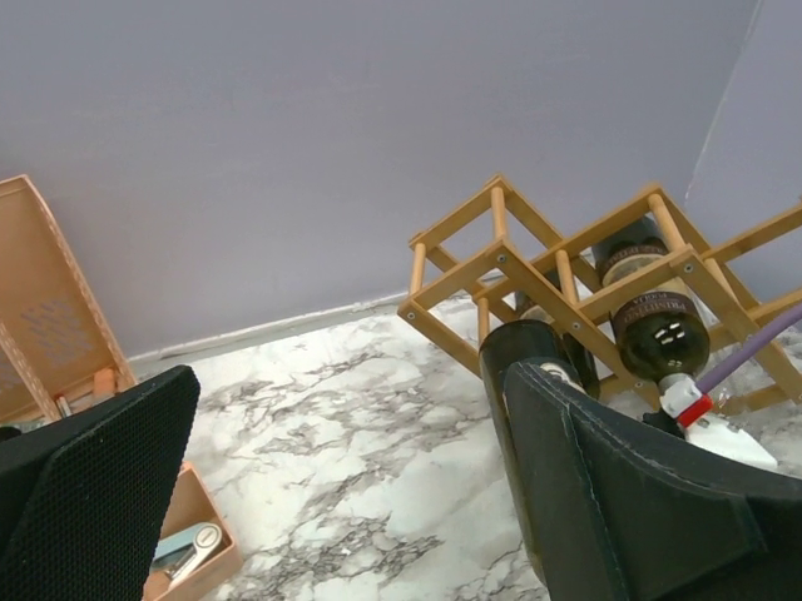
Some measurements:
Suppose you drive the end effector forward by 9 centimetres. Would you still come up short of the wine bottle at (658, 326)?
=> Yes.
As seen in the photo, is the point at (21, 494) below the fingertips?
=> Yes.
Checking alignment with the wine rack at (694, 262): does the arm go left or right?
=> I'd say right.
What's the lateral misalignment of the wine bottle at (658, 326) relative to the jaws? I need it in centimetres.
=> Close to 25.2 centimetres to the right.
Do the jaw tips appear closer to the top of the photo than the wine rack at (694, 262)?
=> No.
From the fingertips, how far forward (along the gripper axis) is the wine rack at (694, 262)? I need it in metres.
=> 0.229 metres or so.
